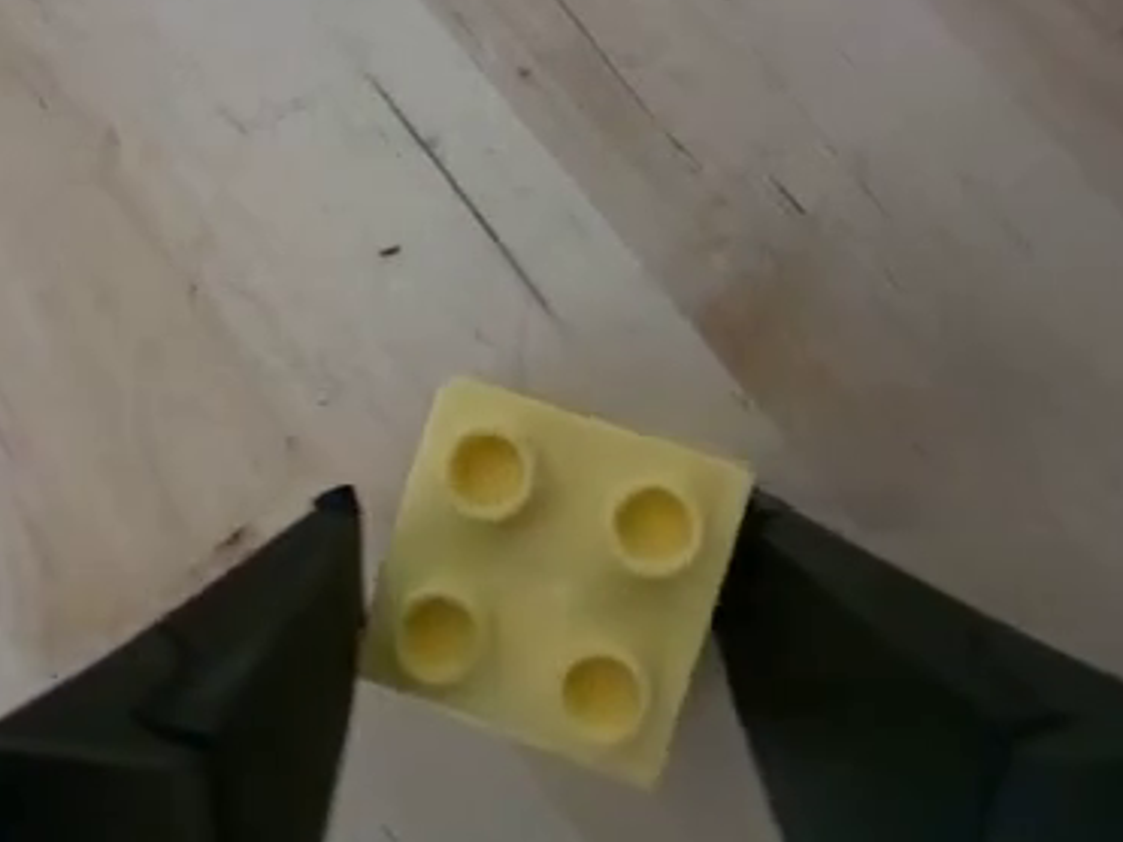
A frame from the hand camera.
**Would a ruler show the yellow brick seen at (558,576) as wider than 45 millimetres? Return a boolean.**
false

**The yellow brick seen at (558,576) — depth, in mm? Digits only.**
87

